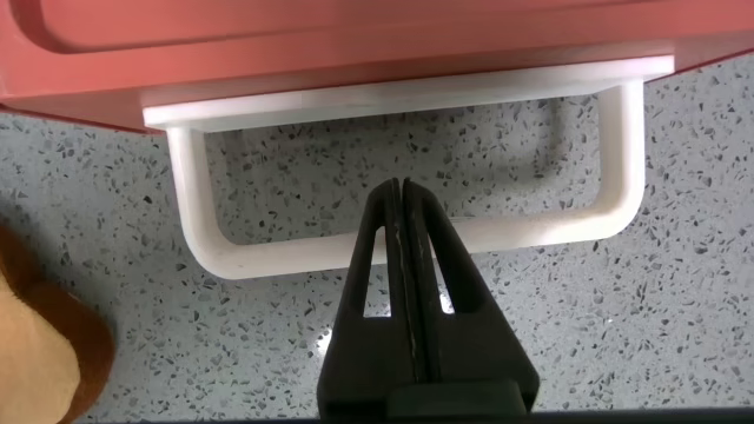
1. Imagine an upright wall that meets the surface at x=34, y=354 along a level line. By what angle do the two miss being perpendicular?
1°
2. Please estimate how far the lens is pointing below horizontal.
83°
